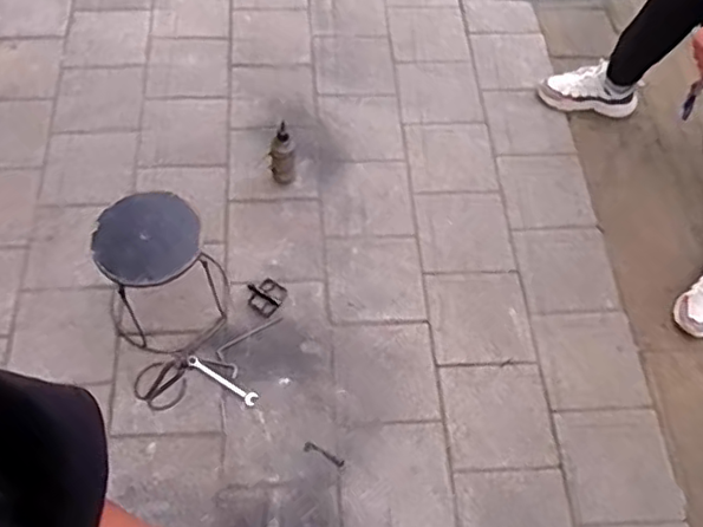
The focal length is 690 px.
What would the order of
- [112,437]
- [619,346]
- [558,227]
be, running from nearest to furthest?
[112,437] → [619,346] → [558,227]

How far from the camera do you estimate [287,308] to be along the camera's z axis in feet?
5.490

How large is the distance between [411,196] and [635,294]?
2.034 feet

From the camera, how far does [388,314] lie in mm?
1680

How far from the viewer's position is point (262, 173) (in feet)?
6.005

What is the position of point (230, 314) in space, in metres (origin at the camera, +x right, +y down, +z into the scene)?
(-0.289, 0.123, 1.641)

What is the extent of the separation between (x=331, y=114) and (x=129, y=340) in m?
0.855

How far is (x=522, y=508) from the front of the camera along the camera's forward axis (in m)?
1.481

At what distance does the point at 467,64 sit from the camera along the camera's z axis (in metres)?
2.112

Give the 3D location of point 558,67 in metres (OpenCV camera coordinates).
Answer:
(0.630, -0.597, 2.108)

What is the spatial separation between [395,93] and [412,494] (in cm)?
114.6

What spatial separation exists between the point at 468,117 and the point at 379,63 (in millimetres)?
334

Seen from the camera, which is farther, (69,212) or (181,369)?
(69,212)

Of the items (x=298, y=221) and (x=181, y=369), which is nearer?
(x=181, y=369)

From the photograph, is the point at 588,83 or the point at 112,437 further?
the point at 588,83

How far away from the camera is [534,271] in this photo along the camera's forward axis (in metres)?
1.781

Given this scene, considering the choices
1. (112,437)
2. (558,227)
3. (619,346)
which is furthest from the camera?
(558,227)

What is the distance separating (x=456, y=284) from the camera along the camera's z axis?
1744 mm

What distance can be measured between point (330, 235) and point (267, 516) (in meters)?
0.707

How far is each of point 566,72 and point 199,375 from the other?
1.348m

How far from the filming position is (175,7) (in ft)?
7.068

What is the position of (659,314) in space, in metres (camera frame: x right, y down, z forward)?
(0.758, 0.126, 1.705)

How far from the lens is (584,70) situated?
1997 mm
